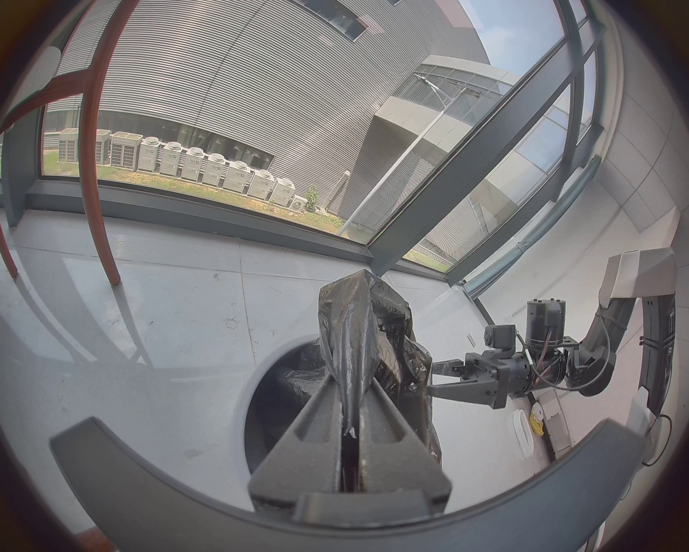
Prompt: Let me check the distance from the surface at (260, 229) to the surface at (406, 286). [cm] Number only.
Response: 90.0

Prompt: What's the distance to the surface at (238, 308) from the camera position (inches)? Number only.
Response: 16.1

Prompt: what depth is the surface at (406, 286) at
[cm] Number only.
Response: 113.7

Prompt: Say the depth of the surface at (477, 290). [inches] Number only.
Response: 95.5

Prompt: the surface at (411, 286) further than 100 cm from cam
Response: yes

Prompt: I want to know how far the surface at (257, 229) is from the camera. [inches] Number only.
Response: 21.4

